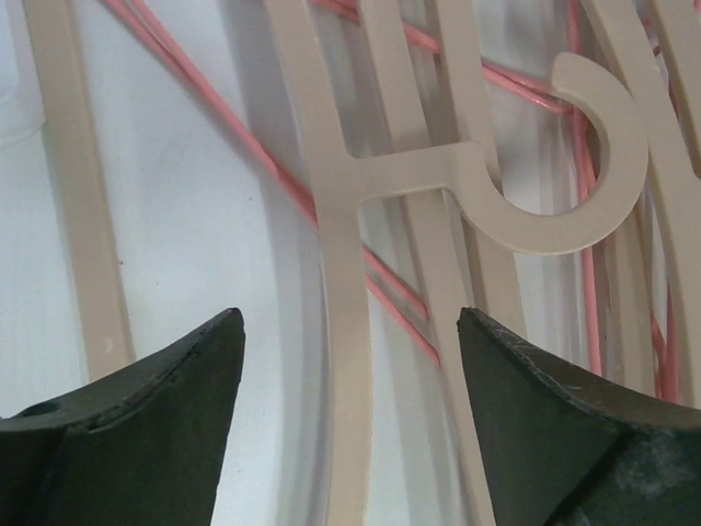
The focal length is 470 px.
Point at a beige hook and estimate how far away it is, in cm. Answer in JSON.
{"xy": [71, 141], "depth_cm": 19.3}
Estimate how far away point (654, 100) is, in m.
0.193
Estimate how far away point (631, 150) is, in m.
0.189
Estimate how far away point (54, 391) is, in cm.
18.8
